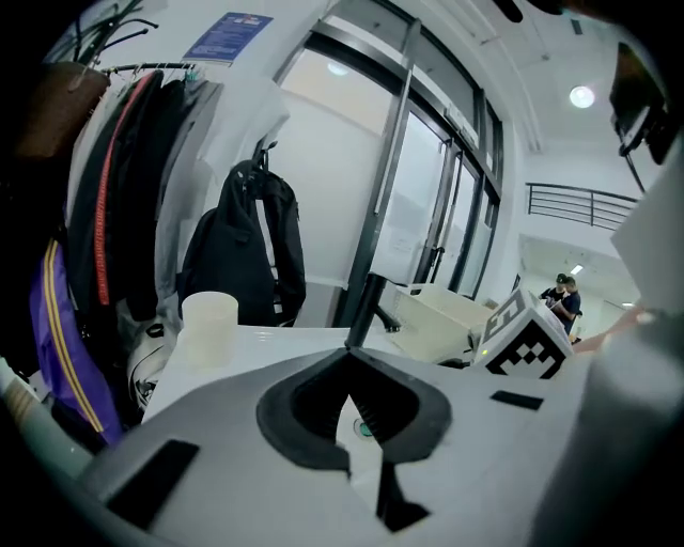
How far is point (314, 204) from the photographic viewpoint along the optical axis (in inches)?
40.01

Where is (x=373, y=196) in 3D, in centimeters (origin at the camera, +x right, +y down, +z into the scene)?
(21.5, -55.0, 112.4)

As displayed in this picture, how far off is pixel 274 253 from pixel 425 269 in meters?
1.510

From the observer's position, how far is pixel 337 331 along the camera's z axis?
0.377 m

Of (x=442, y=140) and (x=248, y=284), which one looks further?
(x=442, y=140)

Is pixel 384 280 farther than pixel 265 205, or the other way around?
pixel 265 205

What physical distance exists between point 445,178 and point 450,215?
39.0 cm

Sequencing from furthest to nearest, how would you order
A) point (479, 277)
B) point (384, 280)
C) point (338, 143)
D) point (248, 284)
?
point (479, 277) > point (338, 143) > point (248, 284) > point (384, 280)

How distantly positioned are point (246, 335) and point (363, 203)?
1127 millimetres

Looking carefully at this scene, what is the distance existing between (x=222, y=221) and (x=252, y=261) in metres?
0.115

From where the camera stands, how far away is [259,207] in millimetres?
457

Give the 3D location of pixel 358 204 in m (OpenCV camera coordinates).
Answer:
(0.103, -0.482, 1.132)

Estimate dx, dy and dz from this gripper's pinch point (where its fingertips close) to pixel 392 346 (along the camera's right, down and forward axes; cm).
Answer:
(11.6, 14.5, 27.2)

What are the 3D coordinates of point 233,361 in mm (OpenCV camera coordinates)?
(-179, 149, 209)

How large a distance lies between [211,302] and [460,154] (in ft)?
7.877

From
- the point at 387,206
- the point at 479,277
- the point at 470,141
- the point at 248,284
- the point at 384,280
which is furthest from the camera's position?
the point at 479,277

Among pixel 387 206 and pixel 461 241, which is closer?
pixel 387 206

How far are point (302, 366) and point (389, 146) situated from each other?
1.420 metres

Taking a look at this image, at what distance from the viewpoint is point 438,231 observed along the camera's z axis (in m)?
1.487

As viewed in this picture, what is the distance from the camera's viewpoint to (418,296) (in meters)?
0.492

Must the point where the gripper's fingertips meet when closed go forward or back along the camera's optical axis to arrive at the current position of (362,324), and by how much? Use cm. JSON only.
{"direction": "forward", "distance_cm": 21.4}

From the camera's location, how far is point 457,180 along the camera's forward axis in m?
1.445

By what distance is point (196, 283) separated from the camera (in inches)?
12.98

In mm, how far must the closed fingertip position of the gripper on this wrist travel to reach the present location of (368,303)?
212

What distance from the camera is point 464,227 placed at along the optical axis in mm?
1780

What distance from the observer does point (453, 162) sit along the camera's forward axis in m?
1.385

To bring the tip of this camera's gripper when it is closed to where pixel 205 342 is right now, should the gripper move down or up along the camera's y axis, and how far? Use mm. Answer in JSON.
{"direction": "down", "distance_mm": 47}
